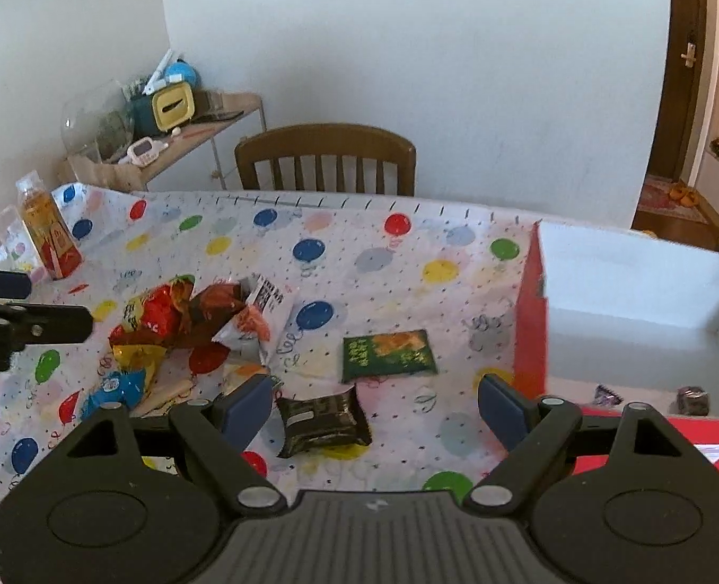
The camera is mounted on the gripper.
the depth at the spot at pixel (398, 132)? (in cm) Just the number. 116.4
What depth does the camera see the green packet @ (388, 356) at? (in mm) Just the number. 362
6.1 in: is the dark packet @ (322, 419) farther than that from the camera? Yes
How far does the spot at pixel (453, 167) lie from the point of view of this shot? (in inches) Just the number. 47.0
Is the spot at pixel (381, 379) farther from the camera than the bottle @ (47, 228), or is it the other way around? bottle @ (47, 228)
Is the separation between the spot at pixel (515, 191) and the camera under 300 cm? Yes
